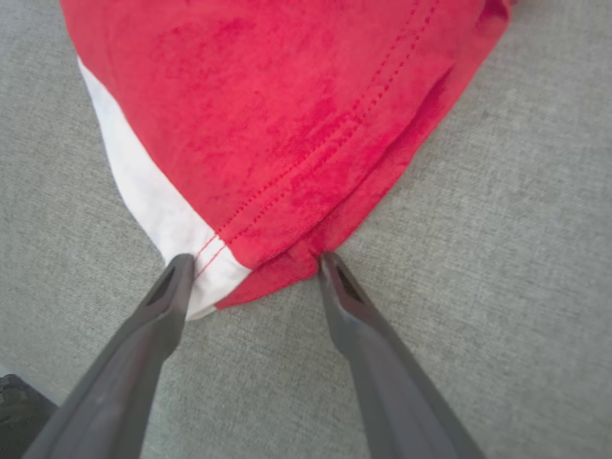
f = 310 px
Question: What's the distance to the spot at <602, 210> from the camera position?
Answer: about 9.7 cm

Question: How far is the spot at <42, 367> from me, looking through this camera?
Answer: about 10.4 cm

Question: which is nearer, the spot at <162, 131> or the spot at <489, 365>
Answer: the spot at <489, 365>

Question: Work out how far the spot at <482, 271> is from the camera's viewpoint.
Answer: about 9.5 cm

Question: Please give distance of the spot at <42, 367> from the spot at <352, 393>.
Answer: about 12.0 cm

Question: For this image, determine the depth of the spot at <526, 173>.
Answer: about 10.2 cm

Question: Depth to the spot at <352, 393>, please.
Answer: about 8.8 cm

